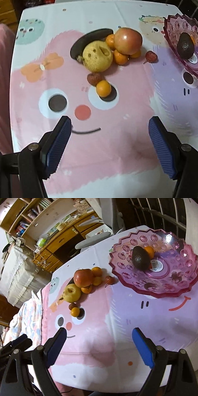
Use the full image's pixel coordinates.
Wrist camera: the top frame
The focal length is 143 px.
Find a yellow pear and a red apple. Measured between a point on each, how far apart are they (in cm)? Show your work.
Yellow pear: at (98, 57), depth ≈ 28.6 cm
Red apple: at (129, 40), depth ≈ 29.6 cm
Offset in the image plane ≈ 7.5 cm
Depth offset = 29.6 - 28.6 = 1.0 cm
Straight-line distance = sqrt(offset in the image plane^2 + depth offset^2) = sqrt(7.5^2 + 1.0^2) = 7.6 cm
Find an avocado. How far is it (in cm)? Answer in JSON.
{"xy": [186, 46], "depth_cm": 35.9}
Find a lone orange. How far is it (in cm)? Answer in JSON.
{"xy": [103, 88], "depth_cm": 29.4}
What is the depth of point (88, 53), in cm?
28.6
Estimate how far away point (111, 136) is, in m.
0.278
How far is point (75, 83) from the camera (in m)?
0.318
